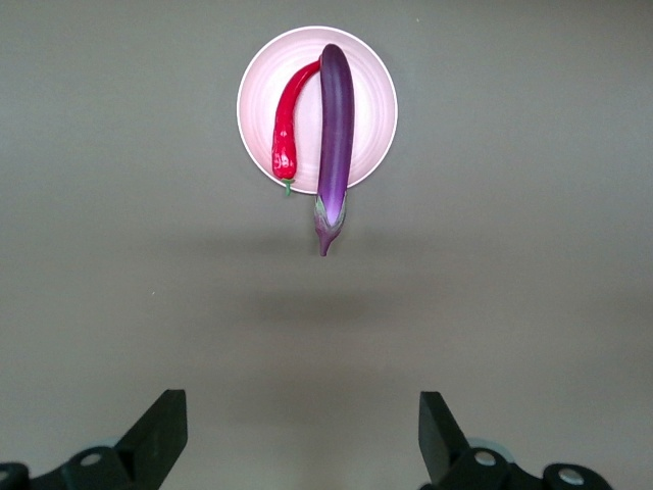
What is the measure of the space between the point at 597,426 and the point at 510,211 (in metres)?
0.37

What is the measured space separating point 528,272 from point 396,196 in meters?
0.22

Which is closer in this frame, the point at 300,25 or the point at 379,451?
the point at 300,25

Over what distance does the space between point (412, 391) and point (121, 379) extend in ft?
1.41

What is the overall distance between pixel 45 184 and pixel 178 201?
6.90 inches

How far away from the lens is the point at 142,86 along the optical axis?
1.629 feet

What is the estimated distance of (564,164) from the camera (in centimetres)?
52.7

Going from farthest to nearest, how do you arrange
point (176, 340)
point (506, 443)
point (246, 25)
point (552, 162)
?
point (506, 443) → point (176, 340) → point (552, 162) → point (246, 25)

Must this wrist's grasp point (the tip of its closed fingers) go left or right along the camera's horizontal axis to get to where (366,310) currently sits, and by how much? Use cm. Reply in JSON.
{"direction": "right", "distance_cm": 6.3}

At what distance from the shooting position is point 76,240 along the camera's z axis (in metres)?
0.54

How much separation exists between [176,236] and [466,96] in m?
0.43

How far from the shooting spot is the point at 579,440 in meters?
0.61

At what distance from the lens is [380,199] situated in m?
0.53

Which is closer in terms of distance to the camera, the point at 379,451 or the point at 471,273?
the point at 471,273

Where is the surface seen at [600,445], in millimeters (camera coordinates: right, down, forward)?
(423, 307, 613)

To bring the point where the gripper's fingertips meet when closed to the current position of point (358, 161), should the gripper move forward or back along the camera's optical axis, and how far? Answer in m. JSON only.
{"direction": "forward", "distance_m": 0.347}

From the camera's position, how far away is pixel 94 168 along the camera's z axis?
1.693 ft

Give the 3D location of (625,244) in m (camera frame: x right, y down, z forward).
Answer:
(0.415, -0.007, 0.549)

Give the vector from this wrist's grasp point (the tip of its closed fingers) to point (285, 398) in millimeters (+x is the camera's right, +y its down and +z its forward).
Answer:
(-56, 160, 424)

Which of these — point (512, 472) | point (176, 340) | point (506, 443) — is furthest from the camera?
point (506, 443)

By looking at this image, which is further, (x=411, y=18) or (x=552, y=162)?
(x=552, y=162)

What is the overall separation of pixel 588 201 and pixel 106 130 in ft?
2.13

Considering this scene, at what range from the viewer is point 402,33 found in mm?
493

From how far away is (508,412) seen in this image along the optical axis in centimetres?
59.9

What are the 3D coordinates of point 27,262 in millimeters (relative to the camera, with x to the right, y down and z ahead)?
(-417, 18, 539)

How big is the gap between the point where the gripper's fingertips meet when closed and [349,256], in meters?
0.39

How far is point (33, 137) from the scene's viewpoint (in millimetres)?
506
